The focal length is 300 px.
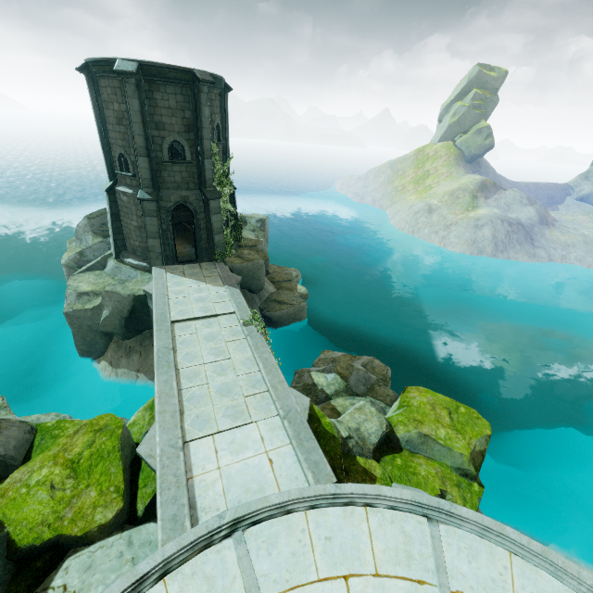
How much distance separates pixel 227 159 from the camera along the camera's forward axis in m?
19.1

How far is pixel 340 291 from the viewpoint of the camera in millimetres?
42469

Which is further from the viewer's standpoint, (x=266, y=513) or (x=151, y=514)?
(x=151, y=514)

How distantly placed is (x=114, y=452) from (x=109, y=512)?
54.9 inches

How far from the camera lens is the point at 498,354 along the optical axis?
103 feet

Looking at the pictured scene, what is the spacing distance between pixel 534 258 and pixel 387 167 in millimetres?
37065

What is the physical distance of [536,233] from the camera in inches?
1629

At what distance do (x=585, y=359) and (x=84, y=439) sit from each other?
133 feet

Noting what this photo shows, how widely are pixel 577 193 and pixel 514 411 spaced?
5707 centimetres

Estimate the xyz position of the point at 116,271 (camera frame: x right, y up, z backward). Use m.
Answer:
(-11.16, 1.52, -18.36)

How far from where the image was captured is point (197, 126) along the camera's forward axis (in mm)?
15438

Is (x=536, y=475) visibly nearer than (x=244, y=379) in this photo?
No

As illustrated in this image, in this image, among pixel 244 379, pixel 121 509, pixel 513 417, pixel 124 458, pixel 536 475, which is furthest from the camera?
pixel 513 417

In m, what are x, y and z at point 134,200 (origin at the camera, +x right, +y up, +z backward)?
(-8.96, 5.31, -16.42)

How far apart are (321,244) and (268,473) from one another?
48.4 metres

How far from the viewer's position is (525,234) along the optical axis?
1586 inches

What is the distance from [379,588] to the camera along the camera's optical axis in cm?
593

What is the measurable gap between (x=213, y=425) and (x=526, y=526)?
1323cm

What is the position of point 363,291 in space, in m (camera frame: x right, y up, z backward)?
(9.21, 0.70, -40.66)

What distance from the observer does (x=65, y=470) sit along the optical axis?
753cm

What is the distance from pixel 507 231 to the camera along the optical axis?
130ft

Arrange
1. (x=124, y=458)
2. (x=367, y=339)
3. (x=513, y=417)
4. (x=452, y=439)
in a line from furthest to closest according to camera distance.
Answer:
(x=367, y=339) > (x=513, y=417) > (x=452, y=439) > (x=124, y=458)

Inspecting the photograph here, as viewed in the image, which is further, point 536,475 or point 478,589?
point 536,475
